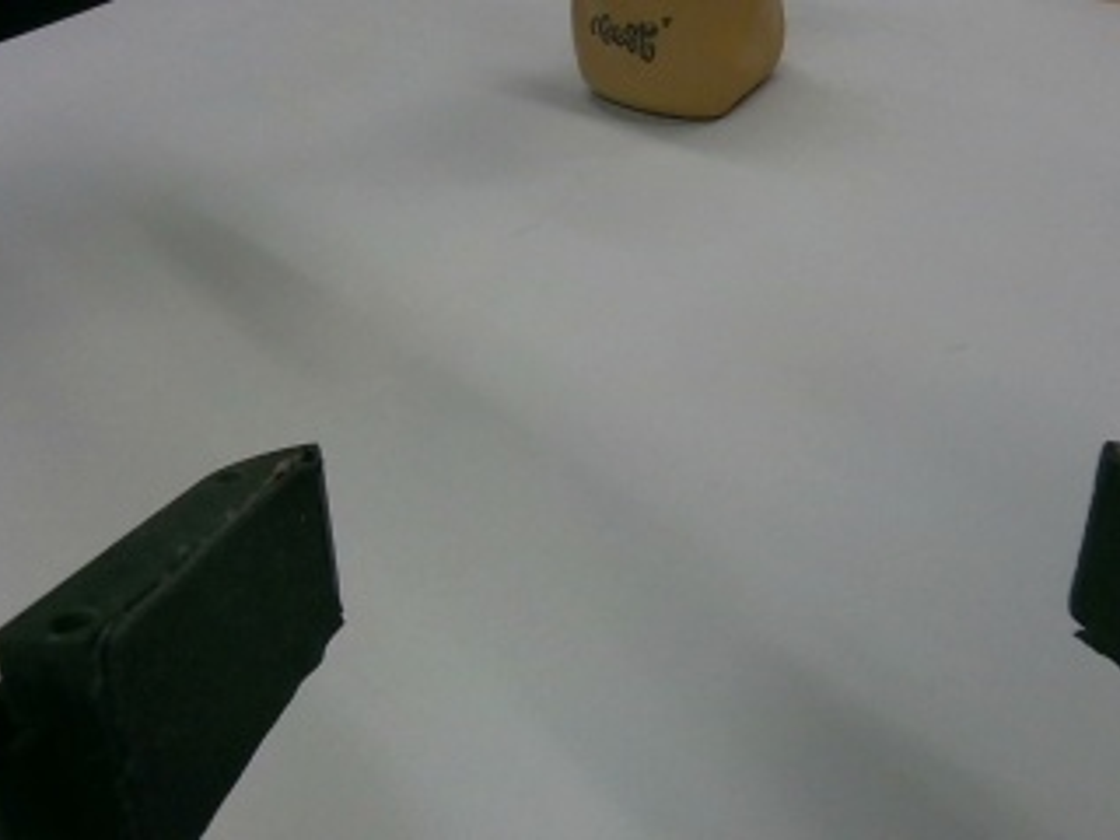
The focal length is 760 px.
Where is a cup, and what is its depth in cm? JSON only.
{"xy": [677, 54], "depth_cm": 27.5}
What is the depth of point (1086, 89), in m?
0.273
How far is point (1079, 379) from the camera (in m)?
0.185
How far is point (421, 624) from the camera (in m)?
0.165
